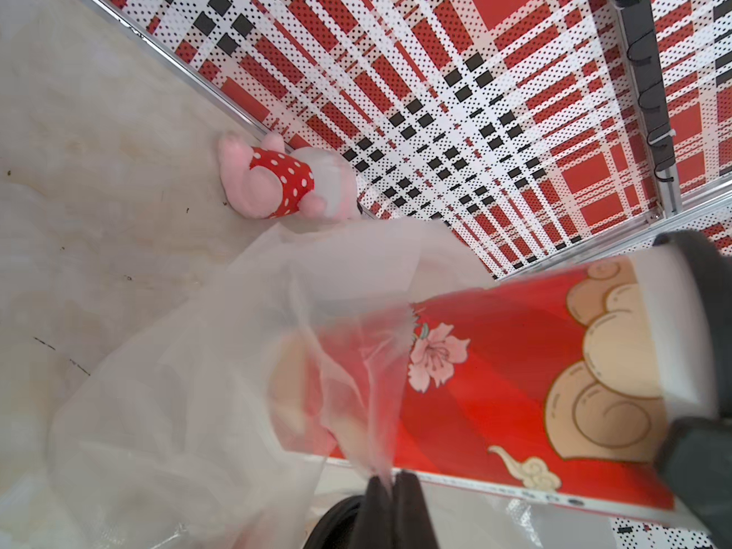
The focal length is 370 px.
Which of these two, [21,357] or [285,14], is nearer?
[21,357]

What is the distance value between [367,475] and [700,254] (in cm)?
11.9

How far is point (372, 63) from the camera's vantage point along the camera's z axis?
51.9 centimetres

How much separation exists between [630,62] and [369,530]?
59.7cm

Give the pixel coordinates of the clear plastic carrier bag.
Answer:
(198, 392)

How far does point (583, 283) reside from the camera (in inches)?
4.46

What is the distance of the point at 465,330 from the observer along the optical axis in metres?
0.128

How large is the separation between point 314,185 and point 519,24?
32.5 centimetres

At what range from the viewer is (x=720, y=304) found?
0.087m

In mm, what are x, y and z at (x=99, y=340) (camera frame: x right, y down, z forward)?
(-193, 45, 287)

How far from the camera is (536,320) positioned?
11.4 cm

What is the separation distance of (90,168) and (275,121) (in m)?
0.305

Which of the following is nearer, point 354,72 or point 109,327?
point 109,327

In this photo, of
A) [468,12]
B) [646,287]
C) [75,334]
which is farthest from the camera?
[468,12]

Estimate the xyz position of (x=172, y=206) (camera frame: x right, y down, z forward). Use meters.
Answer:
(-0.186, -0.061, 0.377)

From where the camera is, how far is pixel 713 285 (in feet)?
0.296

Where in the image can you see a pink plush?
(277, 184)

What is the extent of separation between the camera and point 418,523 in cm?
7.4

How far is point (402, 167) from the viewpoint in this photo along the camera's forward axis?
26.16 inches
